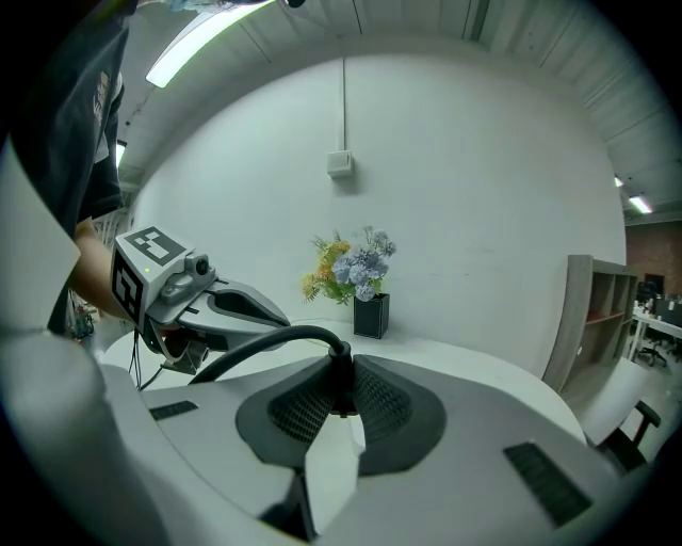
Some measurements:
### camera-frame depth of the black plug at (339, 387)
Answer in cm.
approx. 10.3 centimeters

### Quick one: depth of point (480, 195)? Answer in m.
approx. 0.411 meters

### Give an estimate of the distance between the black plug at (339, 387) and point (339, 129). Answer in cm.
approx. 74.0 centimeters

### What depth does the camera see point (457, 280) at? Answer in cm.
approx. 45.5 centimeters

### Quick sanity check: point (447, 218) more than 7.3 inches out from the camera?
yes

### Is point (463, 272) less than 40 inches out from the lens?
yes

